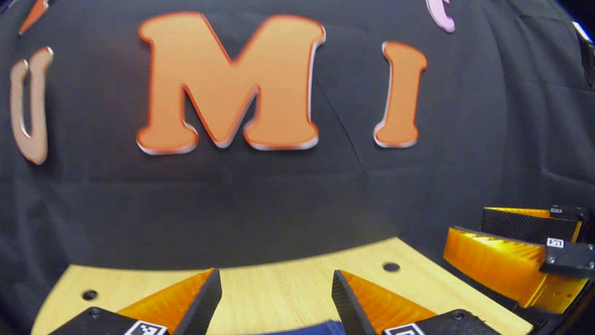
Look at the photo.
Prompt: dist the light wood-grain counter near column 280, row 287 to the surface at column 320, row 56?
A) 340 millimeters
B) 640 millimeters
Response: B

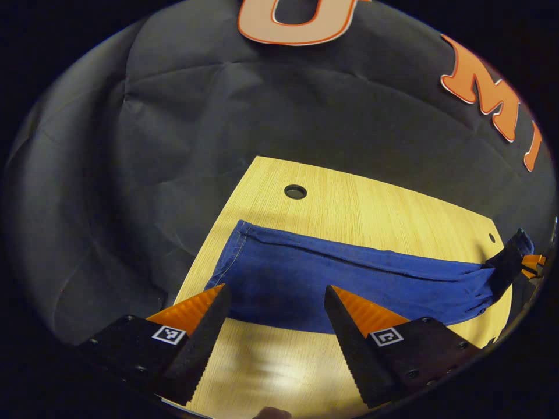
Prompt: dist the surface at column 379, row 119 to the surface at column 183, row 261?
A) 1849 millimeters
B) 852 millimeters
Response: B

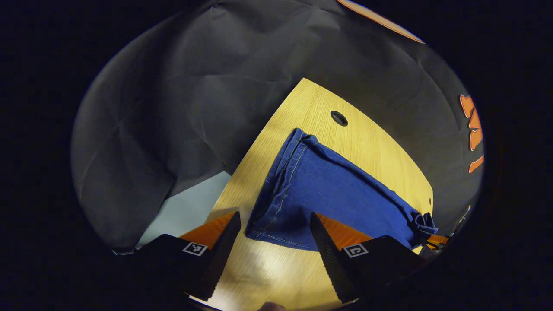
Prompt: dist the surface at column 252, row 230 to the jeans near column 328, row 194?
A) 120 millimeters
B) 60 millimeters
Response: A

